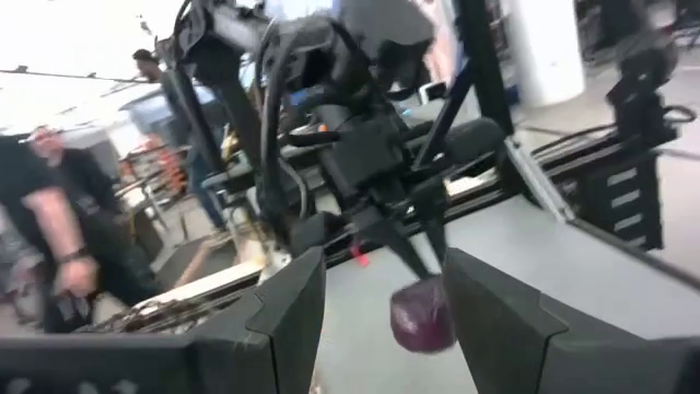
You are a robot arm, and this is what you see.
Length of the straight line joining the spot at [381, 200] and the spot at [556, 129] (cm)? In the real scene, the spot at [381, 200] and the spot at [556, 129] are separated by 330.6 cm, point to point.
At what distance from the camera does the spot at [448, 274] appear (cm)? Measured from the camera, the spot at [448, 274] is 9.9 cm away.
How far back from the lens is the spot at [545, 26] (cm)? Measured from the camera, the spot at [545, 26] is 336.7 cm away.
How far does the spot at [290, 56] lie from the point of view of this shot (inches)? From where the picture was taken, the spot at [290, 56] is about 11.3 in away.
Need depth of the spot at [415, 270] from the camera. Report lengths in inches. Along the camera's viewing axis, the spot at [415, 270] is 11.1 in out.
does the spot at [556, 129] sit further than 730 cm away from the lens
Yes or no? no
